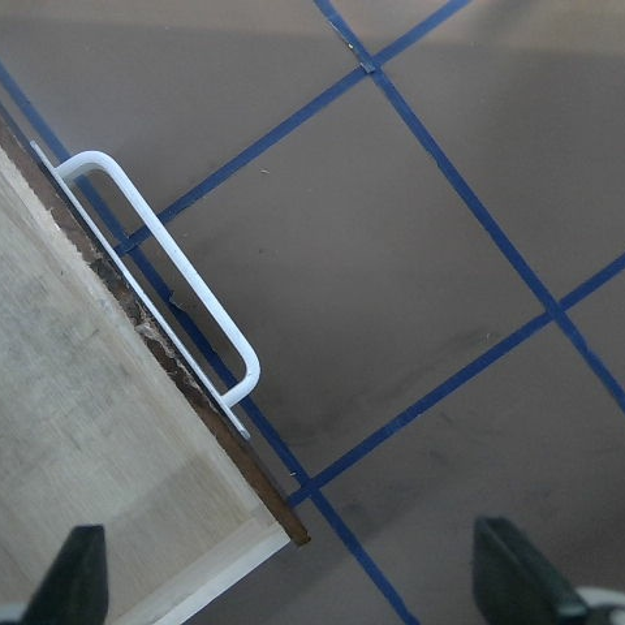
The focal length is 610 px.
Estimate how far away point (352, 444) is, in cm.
48.0
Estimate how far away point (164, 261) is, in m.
0.486
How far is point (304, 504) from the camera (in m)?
0.483
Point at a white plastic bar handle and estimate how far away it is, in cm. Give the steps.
Position in the image: (86, 162)
Endpoints: (74, 155), (248, 394)
Apparent span = √((248 - 74)² + (394 - 155)²) = 296 px
Real span ≈ 16.5 cm
Depth = focal length · real span / apparent span = 610 · 16.5 / 296 = 34.0 cm
